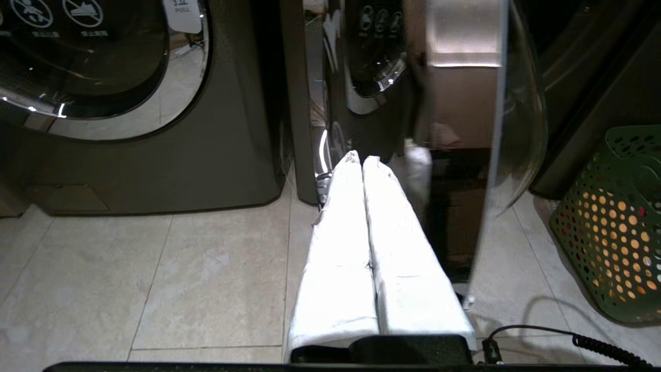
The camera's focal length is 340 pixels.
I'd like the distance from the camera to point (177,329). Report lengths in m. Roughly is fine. 0.73 meters
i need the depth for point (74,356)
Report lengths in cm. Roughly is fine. 69 centimeters
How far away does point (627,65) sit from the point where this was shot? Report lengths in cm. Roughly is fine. 67 centimeters
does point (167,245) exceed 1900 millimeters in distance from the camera No
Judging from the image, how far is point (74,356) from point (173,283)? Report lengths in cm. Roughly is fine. 23 centimeters
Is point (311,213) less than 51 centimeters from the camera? No
